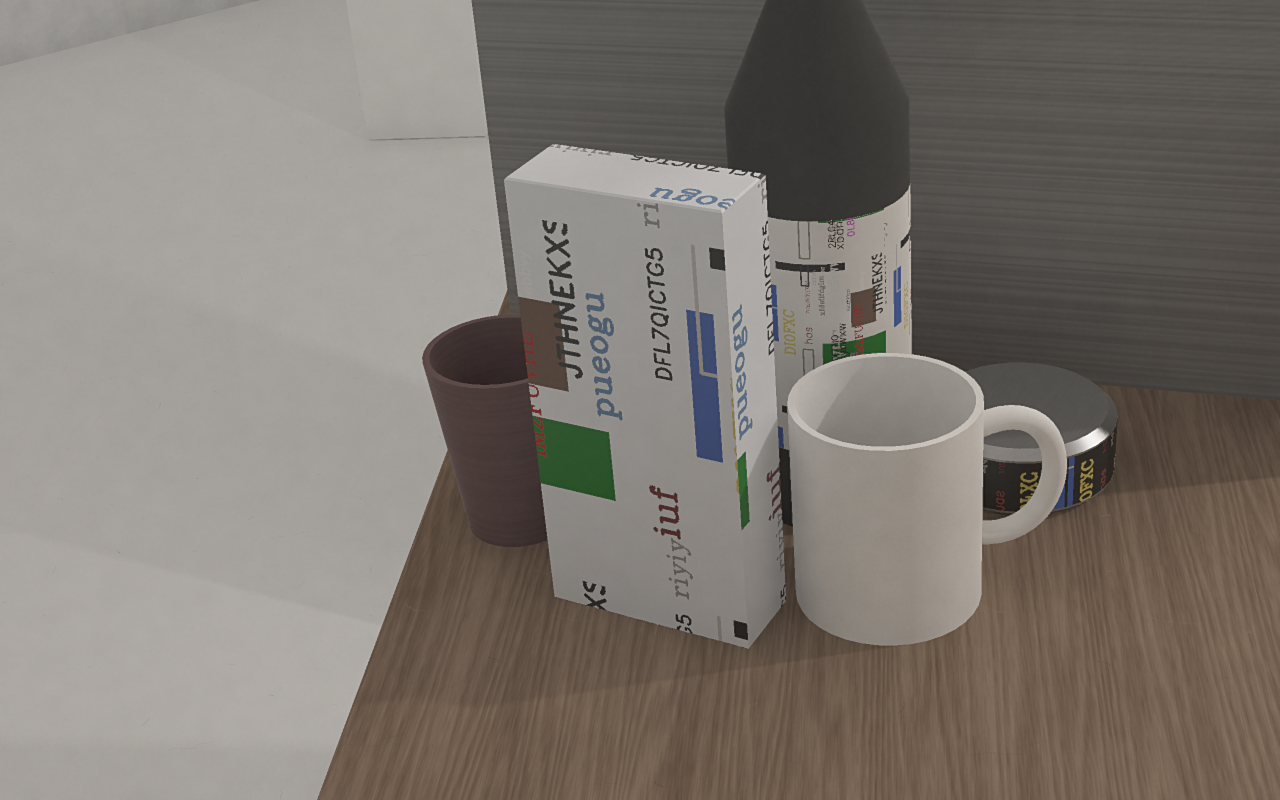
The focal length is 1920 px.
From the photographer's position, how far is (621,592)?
802 millimetres

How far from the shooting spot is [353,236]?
296.5 centimetres

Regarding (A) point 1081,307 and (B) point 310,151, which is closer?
(A) point 1081,307

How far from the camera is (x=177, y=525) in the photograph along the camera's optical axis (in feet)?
7.489

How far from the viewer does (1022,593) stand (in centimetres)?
80.0

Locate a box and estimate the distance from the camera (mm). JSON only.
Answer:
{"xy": [652, 386], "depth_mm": 740}

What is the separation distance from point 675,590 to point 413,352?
73.44 inches

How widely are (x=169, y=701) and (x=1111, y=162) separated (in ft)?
4.512

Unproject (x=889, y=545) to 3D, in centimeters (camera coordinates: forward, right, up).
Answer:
(75.3, 9.8, -5.7)

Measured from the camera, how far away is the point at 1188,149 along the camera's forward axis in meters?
0.870

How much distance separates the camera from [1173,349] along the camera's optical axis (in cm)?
92.2

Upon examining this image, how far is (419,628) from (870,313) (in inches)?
9.10

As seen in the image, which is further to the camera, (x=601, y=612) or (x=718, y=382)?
(x=601, y=612)

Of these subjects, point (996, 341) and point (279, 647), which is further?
point (279, 647)

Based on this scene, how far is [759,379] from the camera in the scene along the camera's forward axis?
74.1 cm

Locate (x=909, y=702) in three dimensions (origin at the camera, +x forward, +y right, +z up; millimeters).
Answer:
(745, 104, -117)

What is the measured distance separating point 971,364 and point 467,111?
2386mm

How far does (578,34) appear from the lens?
3.074 feet
